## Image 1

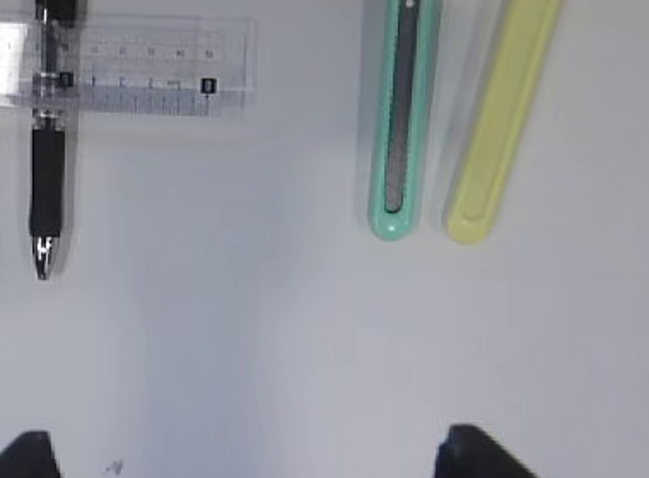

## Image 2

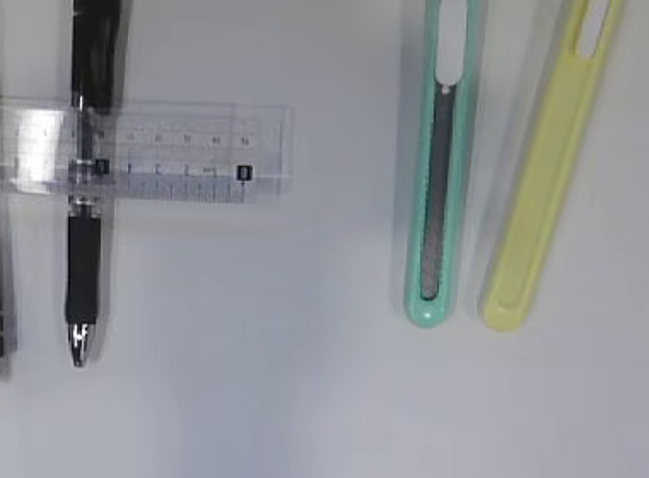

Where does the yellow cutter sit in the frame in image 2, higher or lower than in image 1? lower
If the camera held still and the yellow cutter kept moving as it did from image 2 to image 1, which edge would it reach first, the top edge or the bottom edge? the top edge
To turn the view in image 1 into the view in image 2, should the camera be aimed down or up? up
